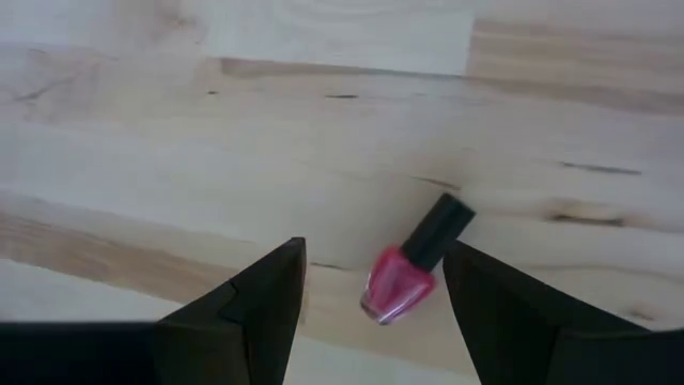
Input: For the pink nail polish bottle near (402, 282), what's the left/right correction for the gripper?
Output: 16 mm right
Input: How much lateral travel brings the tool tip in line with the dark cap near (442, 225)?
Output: 32 mm right
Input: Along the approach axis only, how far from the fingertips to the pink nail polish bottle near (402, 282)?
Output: 32 mm
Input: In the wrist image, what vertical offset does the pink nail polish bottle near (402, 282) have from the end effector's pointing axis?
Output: 34 mm down
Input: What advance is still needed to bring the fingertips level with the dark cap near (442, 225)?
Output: 34 mm
